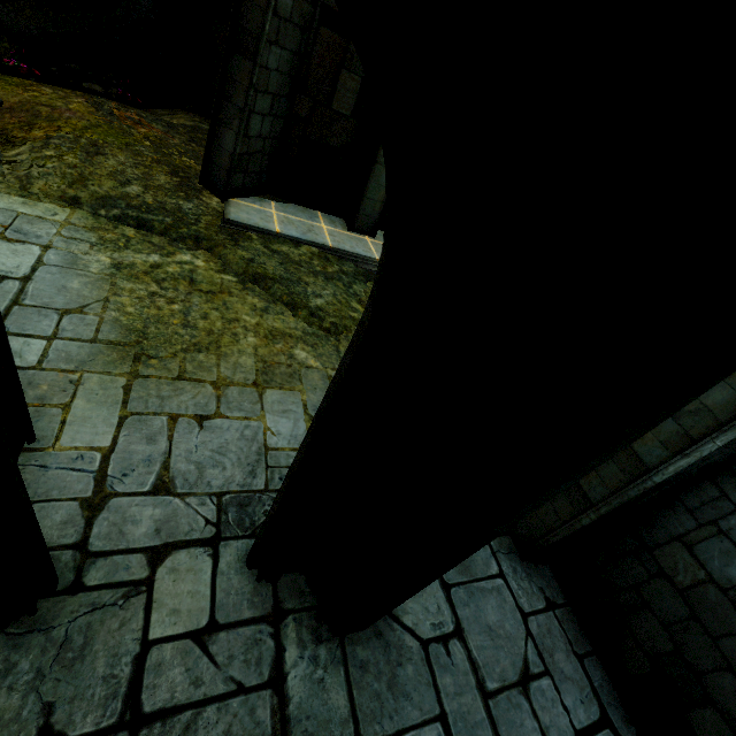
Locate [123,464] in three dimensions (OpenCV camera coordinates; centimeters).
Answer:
(-223, 88, 336)

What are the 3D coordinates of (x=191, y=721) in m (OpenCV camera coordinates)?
(-1.16, 2.31, 2.41)

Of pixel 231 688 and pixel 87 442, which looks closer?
pixel 231 688

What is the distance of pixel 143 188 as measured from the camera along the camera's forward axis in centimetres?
661

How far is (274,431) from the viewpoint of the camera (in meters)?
4.25

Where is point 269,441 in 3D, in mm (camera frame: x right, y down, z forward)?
(-1104, 820, 4133)

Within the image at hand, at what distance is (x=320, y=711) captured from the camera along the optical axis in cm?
269

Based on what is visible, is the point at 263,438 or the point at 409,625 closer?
the point at 409,625

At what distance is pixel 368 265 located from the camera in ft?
26.9

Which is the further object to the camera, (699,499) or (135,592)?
(699,499)

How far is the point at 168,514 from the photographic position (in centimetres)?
321

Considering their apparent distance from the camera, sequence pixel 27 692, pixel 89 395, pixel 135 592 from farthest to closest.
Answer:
pixel 89 395 → pixel 135 592 → pixel 27 692

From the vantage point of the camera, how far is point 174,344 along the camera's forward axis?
15.1 feet

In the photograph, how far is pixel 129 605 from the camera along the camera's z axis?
2691 mm

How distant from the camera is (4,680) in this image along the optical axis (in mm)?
2227

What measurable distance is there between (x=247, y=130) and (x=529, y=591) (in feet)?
27.5

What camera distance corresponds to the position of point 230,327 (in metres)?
5.21

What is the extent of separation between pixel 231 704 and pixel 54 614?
53.4 inches

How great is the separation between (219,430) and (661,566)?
4.53m

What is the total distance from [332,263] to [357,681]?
21.8 ft

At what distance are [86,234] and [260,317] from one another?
2.78 m

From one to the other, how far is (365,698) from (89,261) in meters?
5.95

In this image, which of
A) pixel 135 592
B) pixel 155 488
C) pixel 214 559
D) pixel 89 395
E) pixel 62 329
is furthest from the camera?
pixel 62 329
